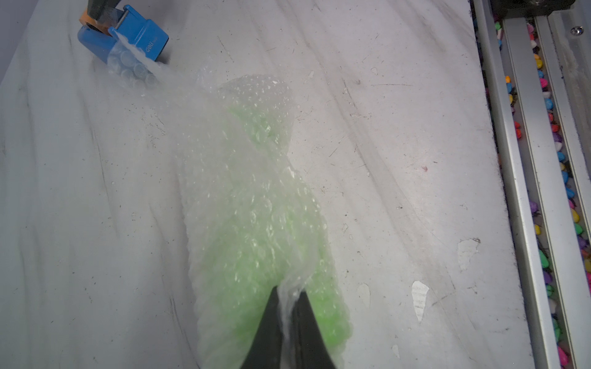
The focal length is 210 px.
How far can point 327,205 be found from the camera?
0.214 metres

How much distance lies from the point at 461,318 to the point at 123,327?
0.322 m

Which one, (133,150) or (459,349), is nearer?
(459,349)

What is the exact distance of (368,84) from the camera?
9.48 inches

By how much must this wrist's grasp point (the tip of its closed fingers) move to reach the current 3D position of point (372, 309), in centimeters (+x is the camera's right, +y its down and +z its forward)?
(7.2, 5.7, 9.0)

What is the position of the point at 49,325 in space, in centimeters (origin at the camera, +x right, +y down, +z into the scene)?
(-26.7, 14.8, 22.7)

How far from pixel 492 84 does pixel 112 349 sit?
1.563 feet

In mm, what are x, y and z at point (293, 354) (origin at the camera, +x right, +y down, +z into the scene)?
(0, 57, 73)

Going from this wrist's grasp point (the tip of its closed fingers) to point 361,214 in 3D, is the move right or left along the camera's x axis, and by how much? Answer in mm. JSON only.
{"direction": "right", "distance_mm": 69}

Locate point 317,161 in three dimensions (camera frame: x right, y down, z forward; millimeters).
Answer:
(28, -21, 227)

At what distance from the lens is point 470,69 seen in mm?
228

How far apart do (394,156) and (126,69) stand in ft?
1.218

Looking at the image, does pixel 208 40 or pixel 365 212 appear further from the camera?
pixel 208 40

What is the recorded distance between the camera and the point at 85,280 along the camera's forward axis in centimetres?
23.4

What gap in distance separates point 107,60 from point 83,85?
0.081 m

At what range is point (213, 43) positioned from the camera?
0.963 feet

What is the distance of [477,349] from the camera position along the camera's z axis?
0.168 m

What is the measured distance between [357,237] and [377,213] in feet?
0.098

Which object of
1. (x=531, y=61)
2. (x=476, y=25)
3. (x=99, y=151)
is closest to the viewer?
(x=531, y=61)

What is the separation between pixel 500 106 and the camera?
21.4 cm

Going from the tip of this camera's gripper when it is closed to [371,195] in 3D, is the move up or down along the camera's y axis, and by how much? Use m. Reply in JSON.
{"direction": "up", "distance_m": 0.038}

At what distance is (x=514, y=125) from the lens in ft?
0.688

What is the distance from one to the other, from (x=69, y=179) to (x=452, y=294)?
45.3 centimetres

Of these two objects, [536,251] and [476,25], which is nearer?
[536,251]

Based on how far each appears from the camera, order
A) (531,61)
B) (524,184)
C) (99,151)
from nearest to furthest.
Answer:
(524,184) < (531,61) < (99,151)

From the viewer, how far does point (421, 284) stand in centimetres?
18.4

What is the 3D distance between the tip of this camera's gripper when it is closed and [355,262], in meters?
0.119
